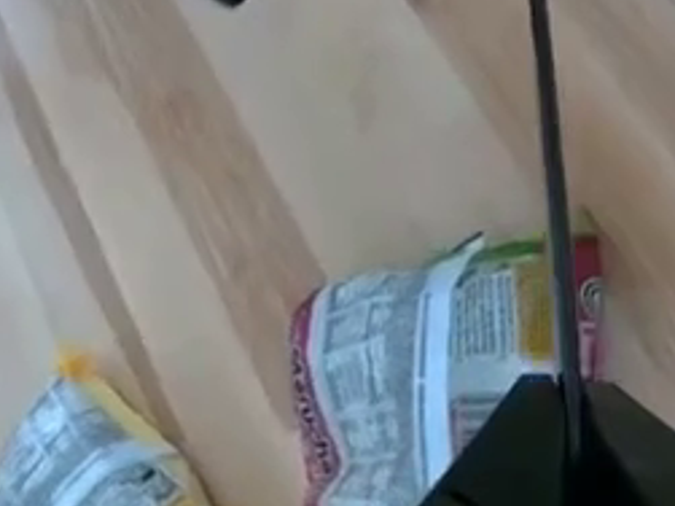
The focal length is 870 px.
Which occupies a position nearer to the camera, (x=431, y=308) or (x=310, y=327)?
(x=431, y=308)

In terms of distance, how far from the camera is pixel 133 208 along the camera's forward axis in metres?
0.412

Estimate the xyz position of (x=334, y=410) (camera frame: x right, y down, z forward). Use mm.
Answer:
(0, 53, 297)

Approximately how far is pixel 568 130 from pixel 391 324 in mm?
93

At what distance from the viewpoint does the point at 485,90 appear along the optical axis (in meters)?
0.320

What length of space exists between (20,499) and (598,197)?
247 mm

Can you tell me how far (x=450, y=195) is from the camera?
0.321m

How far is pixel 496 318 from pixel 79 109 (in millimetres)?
261

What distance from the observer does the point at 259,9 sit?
0.390 m

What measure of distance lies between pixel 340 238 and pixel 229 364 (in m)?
0.070

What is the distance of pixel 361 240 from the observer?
1.116 ft

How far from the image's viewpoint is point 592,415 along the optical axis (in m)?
0.088

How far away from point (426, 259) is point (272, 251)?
0.071m

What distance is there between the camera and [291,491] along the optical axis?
1.111 ft

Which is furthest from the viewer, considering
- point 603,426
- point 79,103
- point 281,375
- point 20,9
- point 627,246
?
point 20,9

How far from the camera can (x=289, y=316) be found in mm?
353

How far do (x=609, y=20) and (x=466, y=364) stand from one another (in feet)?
0.438

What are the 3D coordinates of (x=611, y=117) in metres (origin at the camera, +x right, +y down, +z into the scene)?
(0.094, -0.047, 0.290)

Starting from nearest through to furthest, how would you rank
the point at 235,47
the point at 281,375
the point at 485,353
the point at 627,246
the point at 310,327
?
the point at 485,353, the point at 627,246, the point at 310,327, the point at 281,375, the point at 235,47

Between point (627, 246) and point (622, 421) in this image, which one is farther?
point (627, 246)

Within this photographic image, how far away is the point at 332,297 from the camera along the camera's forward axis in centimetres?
30.9

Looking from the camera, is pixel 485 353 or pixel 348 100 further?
pixel 348 100

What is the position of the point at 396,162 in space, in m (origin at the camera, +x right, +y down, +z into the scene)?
(0.024, -0.034, 0.337)
